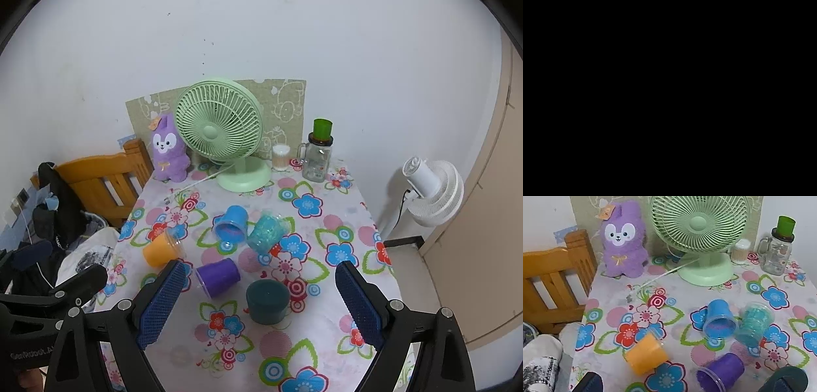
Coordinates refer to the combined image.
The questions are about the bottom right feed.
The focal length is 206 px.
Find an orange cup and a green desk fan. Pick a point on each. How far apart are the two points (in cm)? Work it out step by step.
Orange cup: pixel (646, 354), depth ≈ 37.7 cm
Green desk fan: pixel (700, 225), depth ≈ 39.4 cm
Gap across the image ≈ 27.7 cm
Depth gap = 39.4 - 37.7 = 1.7 cm
Total distance = sqrt(gap across the image^2 + depth gap^2) = sqrt(27.7^2 + 1.7^2) = 27.8 cm
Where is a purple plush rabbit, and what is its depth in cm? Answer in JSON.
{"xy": [623, 242], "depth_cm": 52.9}
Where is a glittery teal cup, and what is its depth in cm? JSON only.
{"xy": [753, 322], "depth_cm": 42.3}
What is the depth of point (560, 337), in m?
0.663
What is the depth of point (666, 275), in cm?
61.3
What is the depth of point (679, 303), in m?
0.539
